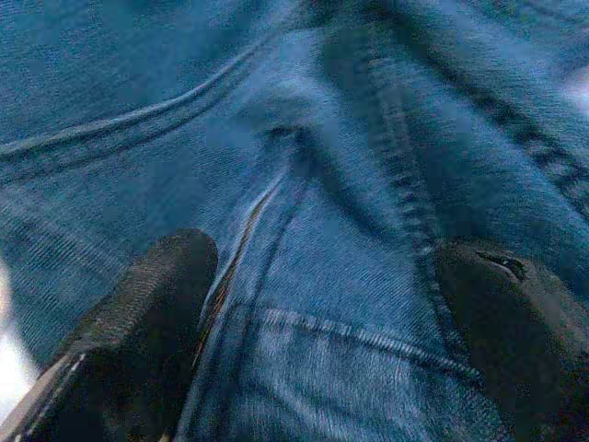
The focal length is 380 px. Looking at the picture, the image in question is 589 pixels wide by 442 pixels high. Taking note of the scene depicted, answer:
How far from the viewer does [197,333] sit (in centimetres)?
9.0

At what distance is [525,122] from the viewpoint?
0.092 meters

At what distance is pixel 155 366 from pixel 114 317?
1.2 cm

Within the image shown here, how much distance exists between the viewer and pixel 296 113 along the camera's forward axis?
0.415 ft

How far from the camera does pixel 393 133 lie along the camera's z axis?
4.46 inches

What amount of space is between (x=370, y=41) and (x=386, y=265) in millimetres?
71

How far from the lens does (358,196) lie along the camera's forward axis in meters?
0.117

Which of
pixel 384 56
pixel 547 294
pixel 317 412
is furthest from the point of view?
pixel 384 56

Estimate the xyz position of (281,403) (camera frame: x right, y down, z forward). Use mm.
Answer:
(-4, 43, 90)

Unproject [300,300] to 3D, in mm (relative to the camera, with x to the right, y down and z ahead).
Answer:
(1, 22, 106)

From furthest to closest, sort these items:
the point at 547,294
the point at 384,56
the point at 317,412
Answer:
1. the point at 384,56
2. the point at 317,412
3. the point at 547,294

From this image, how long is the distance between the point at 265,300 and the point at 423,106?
0.071 meters

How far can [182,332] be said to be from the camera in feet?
0.261

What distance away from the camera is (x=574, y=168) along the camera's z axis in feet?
0.290

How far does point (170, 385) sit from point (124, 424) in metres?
0.013

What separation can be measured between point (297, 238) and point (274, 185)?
2.1cm

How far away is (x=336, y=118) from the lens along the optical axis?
4.77 inches

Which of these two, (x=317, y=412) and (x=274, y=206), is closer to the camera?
(x=317, y=412)

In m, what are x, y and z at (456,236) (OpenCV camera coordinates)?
(0.044, 0.004, 0.104)

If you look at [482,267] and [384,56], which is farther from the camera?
[384,56]

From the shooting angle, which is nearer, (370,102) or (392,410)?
(392,410)

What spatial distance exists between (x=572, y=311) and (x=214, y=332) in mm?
81

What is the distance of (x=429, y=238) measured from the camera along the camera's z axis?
0.353ft
